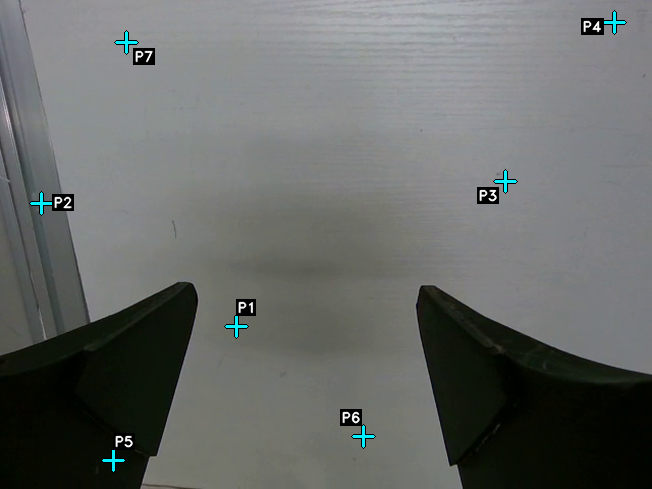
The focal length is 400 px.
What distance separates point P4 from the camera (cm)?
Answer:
22.8cm
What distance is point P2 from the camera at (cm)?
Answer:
30.0cm
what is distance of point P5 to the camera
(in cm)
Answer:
9.3cm
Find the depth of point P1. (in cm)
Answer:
31.0cm
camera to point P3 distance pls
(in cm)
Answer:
26.1cm
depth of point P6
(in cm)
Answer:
33.8cm
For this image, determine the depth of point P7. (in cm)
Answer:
24.8cm
